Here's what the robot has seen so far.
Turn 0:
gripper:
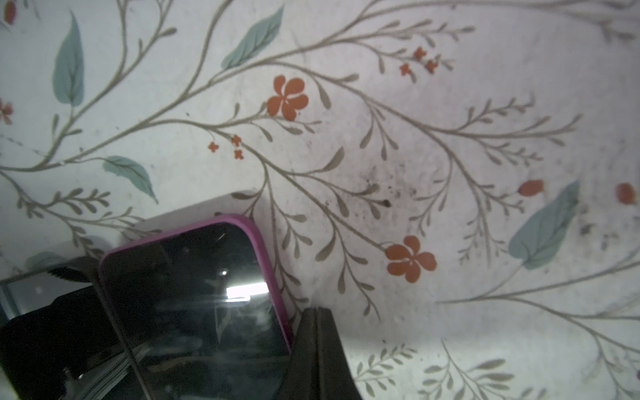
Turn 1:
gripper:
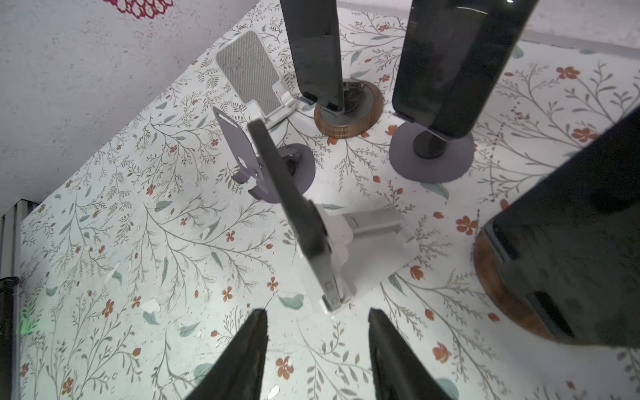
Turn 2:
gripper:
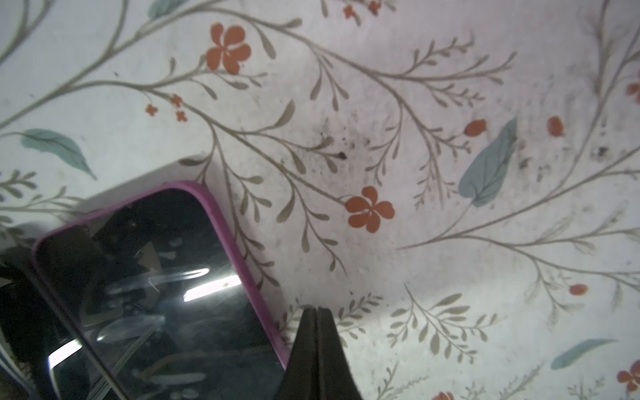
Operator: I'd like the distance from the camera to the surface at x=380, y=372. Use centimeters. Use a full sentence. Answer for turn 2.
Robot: The distance from the camera to the surface at x=380, y=372 comes out to 10.9 centimeters.
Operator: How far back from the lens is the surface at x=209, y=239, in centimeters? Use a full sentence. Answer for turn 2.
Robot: Looking through the camera, the surface at x=209, y=239 is about 8.1 centimeters away.
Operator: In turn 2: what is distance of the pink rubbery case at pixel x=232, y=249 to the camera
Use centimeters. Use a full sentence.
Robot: The estimated depth of the pink rubbery case at pixel x=232, y=249 from the camera is 8.5 centimeters.
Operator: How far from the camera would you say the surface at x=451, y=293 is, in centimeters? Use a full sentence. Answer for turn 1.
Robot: The distance from the camera to the surface at x=451, y=293 is 18.4 centimeters.
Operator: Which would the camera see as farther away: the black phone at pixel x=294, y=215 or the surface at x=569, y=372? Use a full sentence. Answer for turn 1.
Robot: As for the black phone at pixel x=294, y=215 and the surface at x=569, y=372, the farther away is the surface at x=569, y=372.
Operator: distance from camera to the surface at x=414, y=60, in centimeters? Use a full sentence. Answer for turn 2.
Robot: By my estimate, the surface at x=414, y=60 is 8.0 centimeters from the camera.
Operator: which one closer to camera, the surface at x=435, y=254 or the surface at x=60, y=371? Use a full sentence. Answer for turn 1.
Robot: Looking at the surface at x=435, y=254 and the surface at x=60, y=371, what sits nearer the lens is the surface at x=435, y=254.
